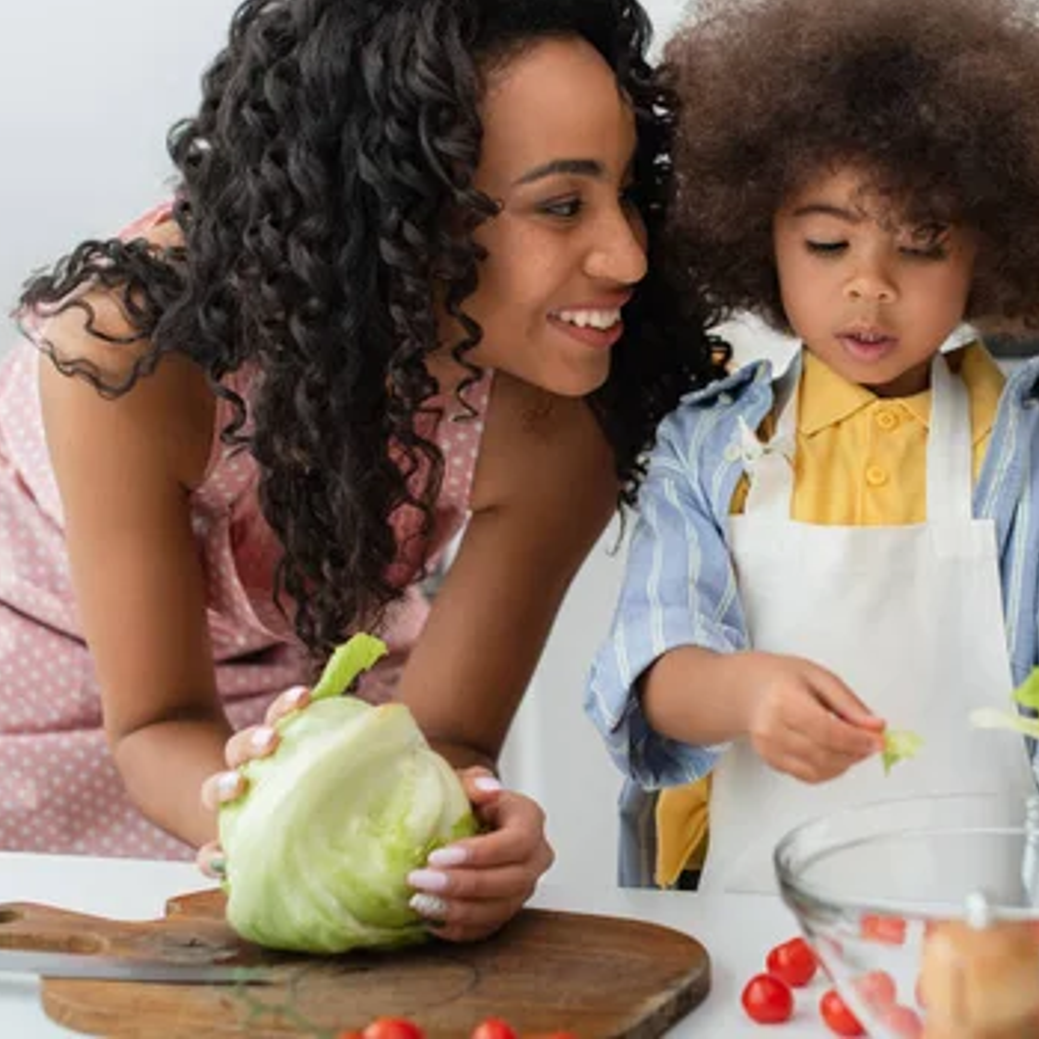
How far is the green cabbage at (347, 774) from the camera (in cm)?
120.0
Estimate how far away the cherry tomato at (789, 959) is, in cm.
118.6
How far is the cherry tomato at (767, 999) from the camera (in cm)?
114.9
